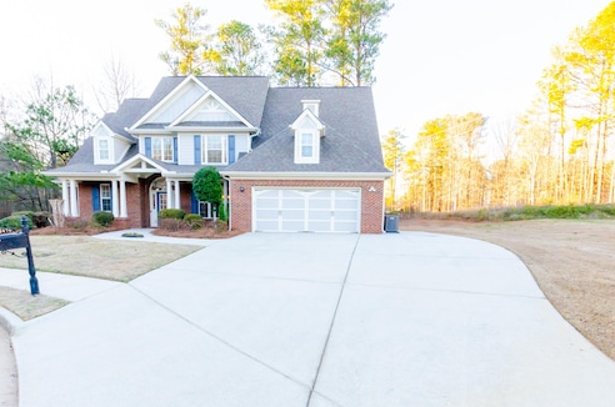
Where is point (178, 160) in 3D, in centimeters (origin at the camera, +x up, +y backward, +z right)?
(219, -1726, -675)

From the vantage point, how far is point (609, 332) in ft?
12.1

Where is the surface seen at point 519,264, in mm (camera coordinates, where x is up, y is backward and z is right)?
(-1439, -7403, 4973)

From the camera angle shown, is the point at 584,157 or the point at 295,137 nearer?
the point at 295,137

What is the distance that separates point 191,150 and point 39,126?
15206 millimetres

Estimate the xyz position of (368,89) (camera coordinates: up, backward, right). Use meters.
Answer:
(7.22, -21.15, 3.89)

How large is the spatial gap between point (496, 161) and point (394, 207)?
1059 centimetres

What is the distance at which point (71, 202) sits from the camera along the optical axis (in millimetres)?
17087

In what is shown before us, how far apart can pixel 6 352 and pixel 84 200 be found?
52.7ft

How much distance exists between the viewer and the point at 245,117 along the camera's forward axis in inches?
702

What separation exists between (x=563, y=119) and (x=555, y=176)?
19.8 ft

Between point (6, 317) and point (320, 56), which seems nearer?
point (6, 317)

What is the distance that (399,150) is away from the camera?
120 feet

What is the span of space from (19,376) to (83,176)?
53.4 ft

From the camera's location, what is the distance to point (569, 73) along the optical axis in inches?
883

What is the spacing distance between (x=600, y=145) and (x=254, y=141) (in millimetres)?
24934

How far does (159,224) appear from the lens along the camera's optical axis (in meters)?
15.1

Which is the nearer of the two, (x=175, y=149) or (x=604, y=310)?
(x=604, y=310)

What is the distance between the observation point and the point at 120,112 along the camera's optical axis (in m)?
20.4

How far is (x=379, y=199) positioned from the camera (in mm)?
13879

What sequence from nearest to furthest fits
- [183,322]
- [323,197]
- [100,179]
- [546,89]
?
[183,322]
[323,197]
[100,179]
[546,89]

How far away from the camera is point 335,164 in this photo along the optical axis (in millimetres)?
14451

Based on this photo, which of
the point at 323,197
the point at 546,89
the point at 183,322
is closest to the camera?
the point at 183,322
